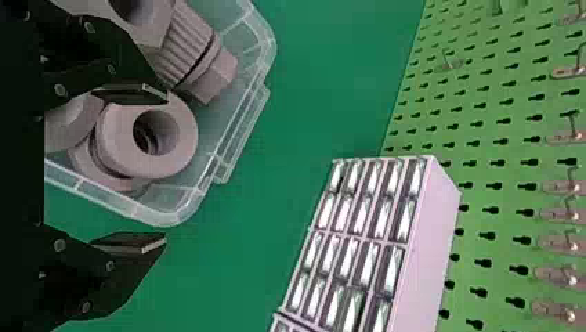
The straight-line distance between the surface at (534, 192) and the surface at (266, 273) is 491 millimeters.
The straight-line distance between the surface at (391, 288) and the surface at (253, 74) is 355 millimeters.
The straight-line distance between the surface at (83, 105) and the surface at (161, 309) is 291 millimeters.
